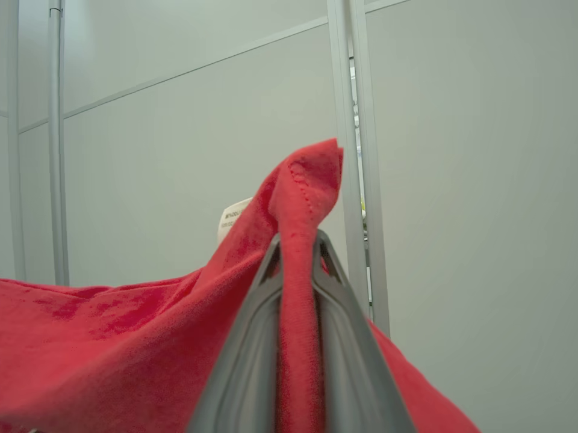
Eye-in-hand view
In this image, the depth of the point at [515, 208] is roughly 20 inches.
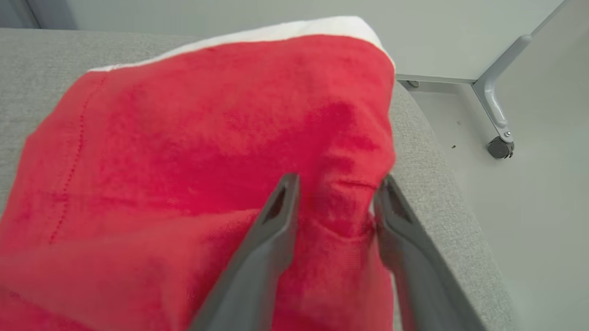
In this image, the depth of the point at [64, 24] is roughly 20 inches.
